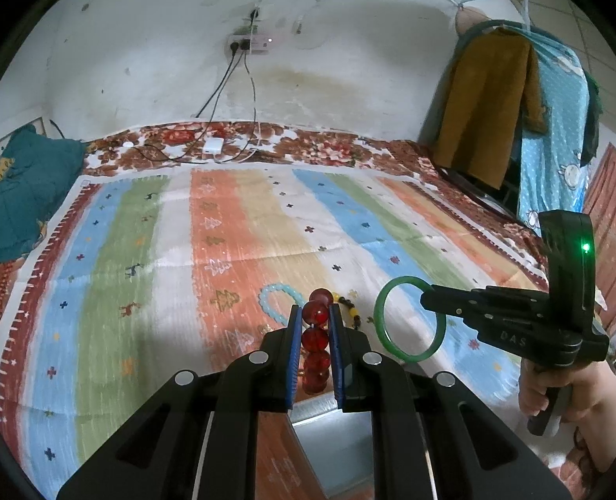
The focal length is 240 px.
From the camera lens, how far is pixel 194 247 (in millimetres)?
386

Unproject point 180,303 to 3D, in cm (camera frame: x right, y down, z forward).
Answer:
(-17.3, 7.1, 28.9)

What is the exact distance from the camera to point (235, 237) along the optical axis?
1.415 feet

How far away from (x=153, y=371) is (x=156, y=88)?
3.356ft

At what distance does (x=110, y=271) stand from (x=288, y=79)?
996 mm

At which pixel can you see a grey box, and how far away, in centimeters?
(334, 435), 19.3 centimeters

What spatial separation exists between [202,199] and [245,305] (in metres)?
0.318

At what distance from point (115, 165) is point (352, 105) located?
3.510 feet

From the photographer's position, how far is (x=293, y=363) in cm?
7.7

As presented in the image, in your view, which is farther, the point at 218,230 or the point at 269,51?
the point at 269,51

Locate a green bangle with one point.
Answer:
(380,321)

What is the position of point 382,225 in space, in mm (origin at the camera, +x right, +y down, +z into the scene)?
(186, -62, 580)

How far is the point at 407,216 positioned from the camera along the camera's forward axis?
669mm

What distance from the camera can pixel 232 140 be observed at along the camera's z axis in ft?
2.810

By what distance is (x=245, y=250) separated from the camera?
1.332 feet

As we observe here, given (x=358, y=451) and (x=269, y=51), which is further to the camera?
(x=269, y=51)

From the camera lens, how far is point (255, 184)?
0.622m

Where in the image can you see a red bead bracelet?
[317, 338]

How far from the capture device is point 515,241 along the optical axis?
70.5cm

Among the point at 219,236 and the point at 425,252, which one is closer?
the point at 219,236
